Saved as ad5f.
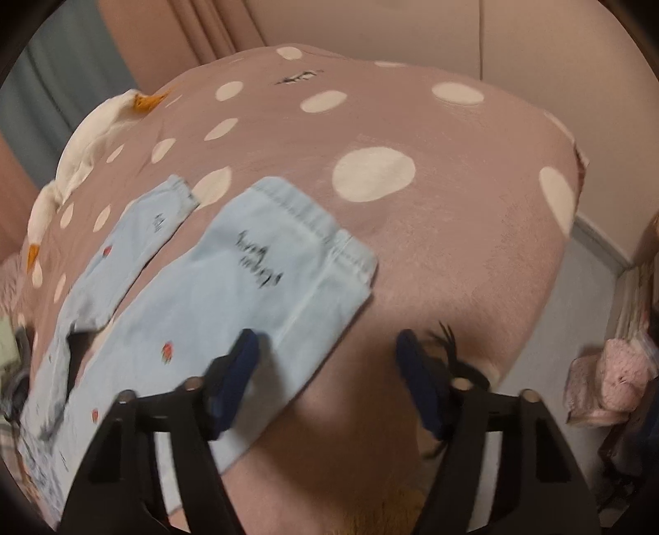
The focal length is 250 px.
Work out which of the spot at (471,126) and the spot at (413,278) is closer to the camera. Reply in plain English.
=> Pretty sure it's the spot at (413,278).
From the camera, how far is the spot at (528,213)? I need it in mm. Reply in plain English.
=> The depth is 141 mm.
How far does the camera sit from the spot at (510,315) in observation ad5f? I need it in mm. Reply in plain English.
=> Maybe 120 mm.
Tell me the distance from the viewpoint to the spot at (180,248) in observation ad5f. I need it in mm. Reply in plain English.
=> 205 mm, roughly.
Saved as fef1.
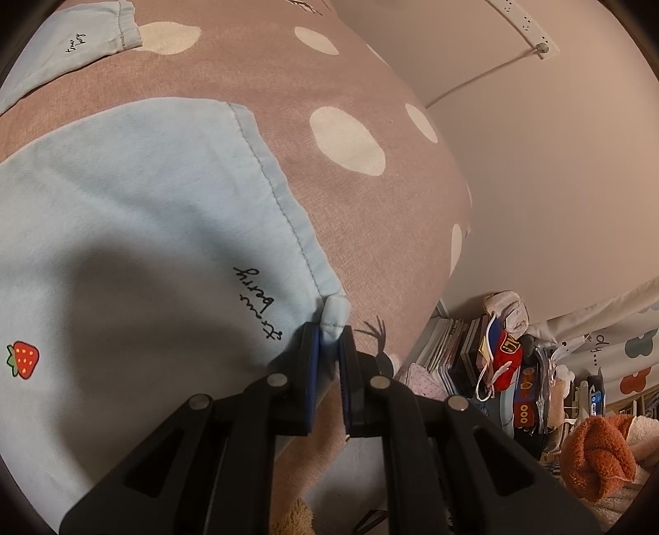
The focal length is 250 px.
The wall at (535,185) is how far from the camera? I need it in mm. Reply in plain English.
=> Its depth is about 558 mm.
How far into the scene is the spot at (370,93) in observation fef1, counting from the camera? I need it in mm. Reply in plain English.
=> Approximately 229 mm.
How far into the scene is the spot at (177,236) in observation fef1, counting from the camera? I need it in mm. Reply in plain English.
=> Maybe 79 mm.
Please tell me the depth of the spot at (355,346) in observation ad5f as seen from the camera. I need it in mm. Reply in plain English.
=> 129 mm.
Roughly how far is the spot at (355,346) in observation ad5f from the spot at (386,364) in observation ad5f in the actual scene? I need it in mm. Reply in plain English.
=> Roughly 19 mm in a straight line.
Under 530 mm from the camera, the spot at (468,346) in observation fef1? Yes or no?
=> no
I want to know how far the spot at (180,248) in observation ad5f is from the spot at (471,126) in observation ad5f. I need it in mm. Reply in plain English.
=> Estimated: 306 mm.
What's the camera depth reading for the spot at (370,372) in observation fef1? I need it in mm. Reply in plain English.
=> 89 mm from the camera.
